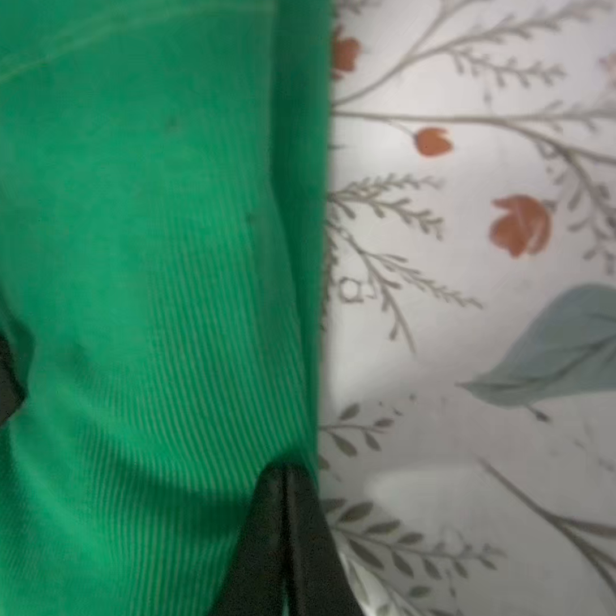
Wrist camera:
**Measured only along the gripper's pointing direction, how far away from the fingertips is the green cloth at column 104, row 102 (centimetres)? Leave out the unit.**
2.2

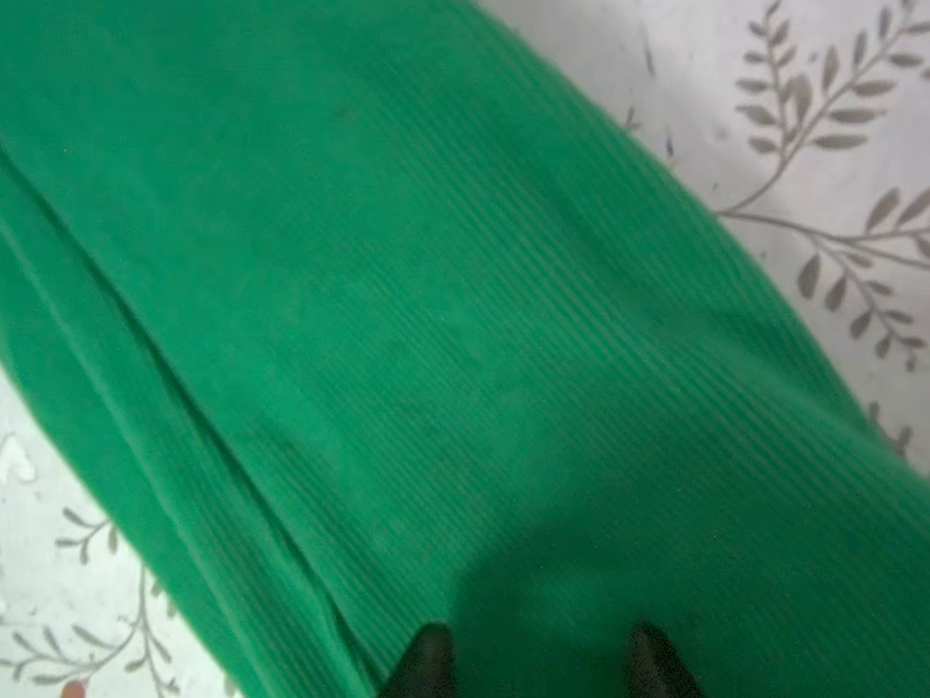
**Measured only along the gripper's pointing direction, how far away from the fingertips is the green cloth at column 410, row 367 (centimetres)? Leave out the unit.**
2.5

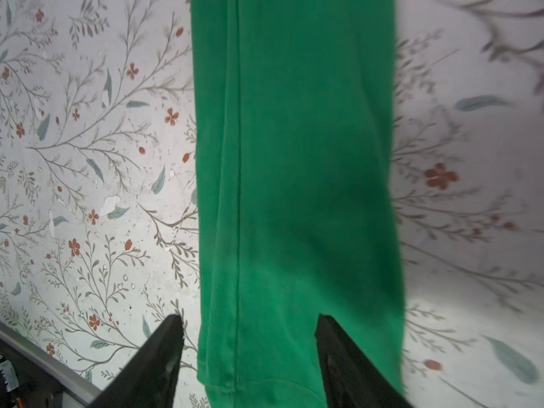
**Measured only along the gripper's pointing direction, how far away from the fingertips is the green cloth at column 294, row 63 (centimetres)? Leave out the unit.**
10.4

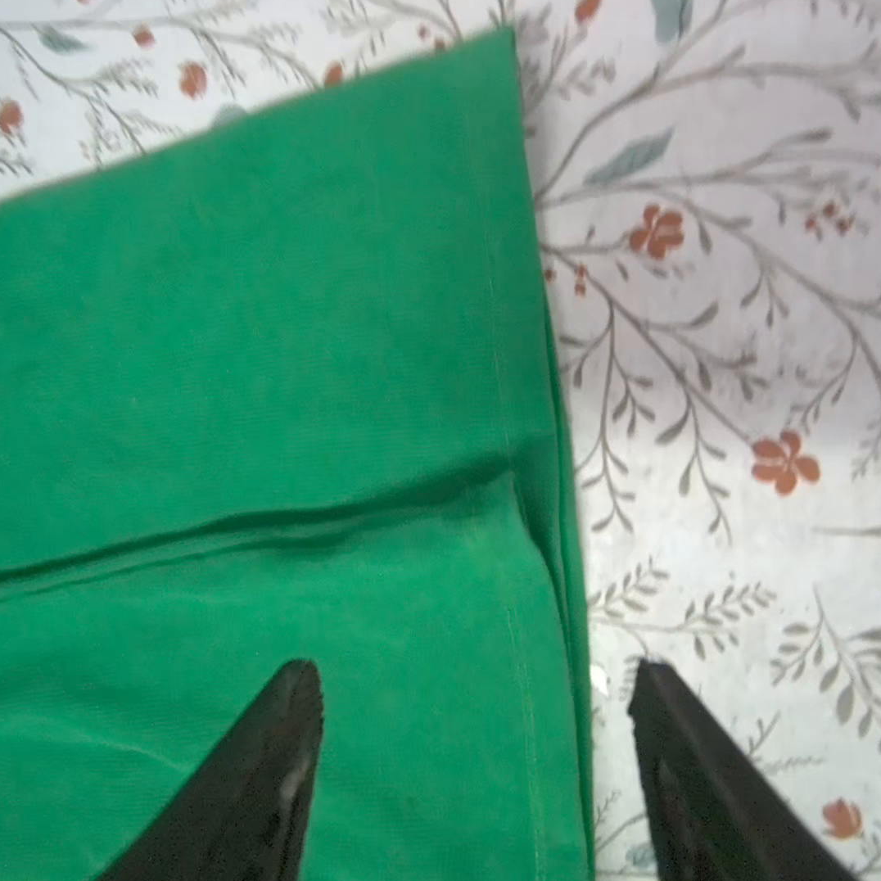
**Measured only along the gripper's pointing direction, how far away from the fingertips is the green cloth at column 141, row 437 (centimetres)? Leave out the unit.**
10.8

